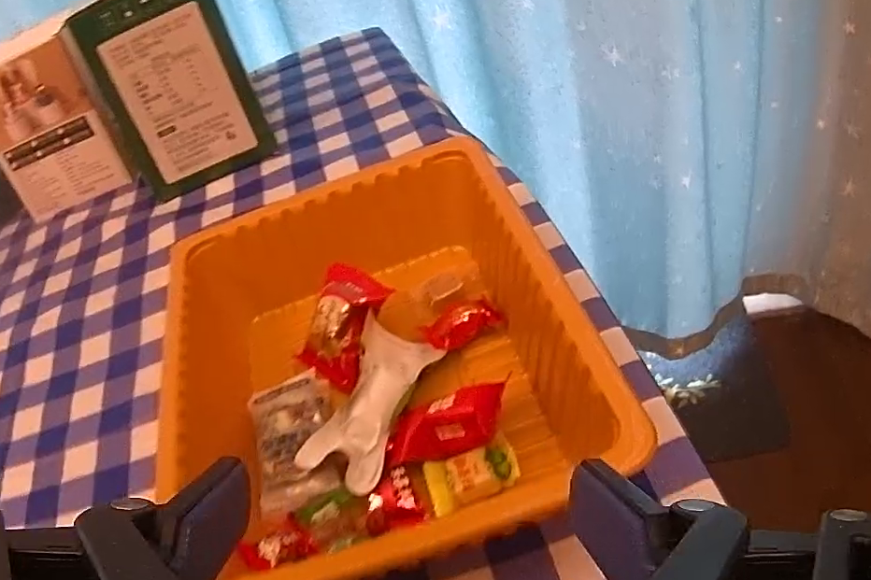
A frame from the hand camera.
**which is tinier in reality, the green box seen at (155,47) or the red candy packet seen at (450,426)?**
the red candy packet

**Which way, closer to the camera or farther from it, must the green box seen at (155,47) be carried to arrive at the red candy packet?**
closer

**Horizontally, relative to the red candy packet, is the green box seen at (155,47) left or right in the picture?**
left

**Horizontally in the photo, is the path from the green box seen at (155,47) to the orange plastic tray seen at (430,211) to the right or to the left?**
right

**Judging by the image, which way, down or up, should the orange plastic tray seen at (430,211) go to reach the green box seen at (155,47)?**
up

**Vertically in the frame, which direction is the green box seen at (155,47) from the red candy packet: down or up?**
up

